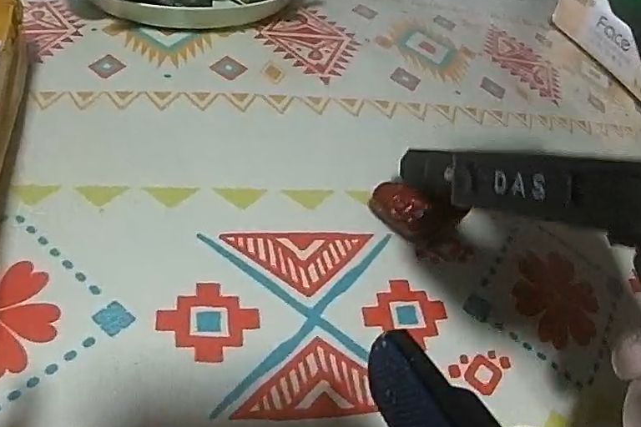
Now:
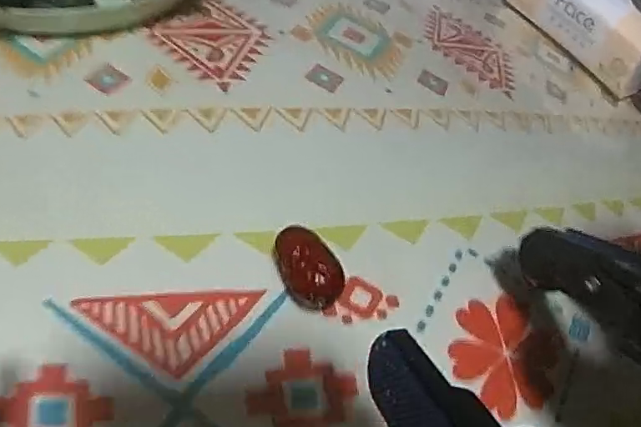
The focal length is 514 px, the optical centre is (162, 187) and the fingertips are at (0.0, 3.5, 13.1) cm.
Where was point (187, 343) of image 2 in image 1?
[315, 270]
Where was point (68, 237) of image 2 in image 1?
[211, 186]
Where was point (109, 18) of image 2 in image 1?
[227, 18]
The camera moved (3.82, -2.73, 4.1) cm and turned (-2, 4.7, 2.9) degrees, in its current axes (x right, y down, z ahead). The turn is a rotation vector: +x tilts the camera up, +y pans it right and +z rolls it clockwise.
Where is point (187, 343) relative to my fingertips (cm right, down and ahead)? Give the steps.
Same point in image 1: (315, 270)
Lens distortion: small
With the camera's turn undone = (315, 270) rotated by (2, -4.7, -2.9) degrees = (273, 244)
Shift in y = 244 - 343 = -99 px
Pixels from centre = 244 - 187 = 57 px
Depth = (focal length · move down - pixels from centre · move ahead) / shift = (514 · (-2.73) - 57 · 4.1) / (-99) = (-1403.22 - 233.7) / (-99) = -1636.92 / (-99) = 16.5 cm
Right of the camera ≈ 0.8 cm
Down from the camera ≈ 5.2 cm
From the fingertips = (right, down, depth) - fingertips = (0.8, 5.2, 16.5) - (0.0, 3.5, 13.1) = (0.8, 1.7, 3.4) cm
Would closing now pinch that exact spot? no
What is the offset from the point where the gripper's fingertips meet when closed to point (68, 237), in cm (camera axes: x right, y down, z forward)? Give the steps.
Same point in image 1: (211, 186)
Lens distortion: small
With the camera's turn undone = (211, 186) rotated by (2, -4.7, -2.9) degrees = (168, 167)
Shift in x = 168 - 68 = 100 px
Pixels from centre = 168 - 162 = 6 px
Depth = (focal length · move right - pixels from centre · move ahead) / shift = (514 · 3.82 - 6 · 4.1) / 100 = (1963.48 - 24.6) / 100 = 1938.88 / 100 = 19.4 cm
Right of the camera = (x - centre x) · depth / focal length = (68 - 162) · 19.4 / 514 = -3.5 cm
Down from the camera = (y - centre y) · depth / focal length = (237 - 187) · 19.4 / 514 = 1.9 cm
From the fingertips = (right, down, depth) - fingertips = (-3.5, 1.9, 19.4) - (0.0, 3.5, 13.1) = (-3.5, -1.6, 6.3) cm
Would closing now pinch that exact spot? no
